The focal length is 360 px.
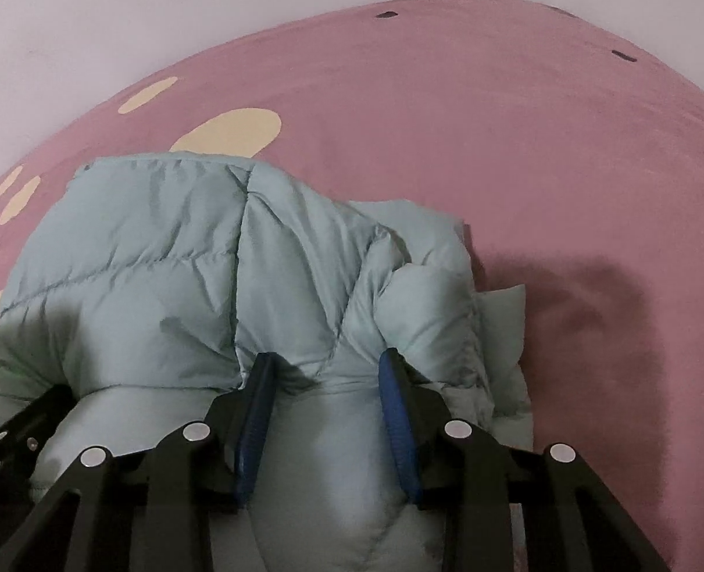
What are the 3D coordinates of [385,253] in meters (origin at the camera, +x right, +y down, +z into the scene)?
(0.011, -0.011, 0.123)

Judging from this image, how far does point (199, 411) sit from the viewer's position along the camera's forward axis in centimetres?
10.8

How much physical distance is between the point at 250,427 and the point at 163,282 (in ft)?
0.236

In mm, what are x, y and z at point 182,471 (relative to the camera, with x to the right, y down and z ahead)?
(-34, 39, 61)

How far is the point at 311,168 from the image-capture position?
0.201m

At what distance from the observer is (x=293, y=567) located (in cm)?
7.0

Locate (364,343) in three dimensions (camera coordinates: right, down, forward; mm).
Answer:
(4, 19, 118)

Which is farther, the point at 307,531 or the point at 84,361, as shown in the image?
the point at 84,361

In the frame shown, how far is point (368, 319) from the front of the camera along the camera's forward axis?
4.67 inches

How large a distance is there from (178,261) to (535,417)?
0.464 ft

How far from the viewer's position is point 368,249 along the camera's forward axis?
125mm

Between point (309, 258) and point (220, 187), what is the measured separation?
0.050 metres

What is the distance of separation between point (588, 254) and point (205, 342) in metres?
0.163

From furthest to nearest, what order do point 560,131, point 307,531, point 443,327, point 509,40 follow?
point 509,40, point 560,131, point 443,327, point 307,531

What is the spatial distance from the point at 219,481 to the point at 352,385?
2.31 inches

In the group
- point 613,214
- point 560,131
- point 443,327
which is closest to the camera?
point 443,327

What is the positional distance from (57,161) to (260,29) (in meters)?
0.365

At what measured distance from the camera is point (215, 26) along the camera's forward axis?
41.0 centimetres

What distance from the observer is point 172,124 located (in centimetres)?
29.1

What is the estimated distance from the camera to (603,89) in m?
0.220

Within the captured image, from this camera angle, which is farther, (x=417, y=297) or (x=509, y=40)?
(x=509, y=40)

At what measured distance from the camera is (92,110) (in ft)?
1.410
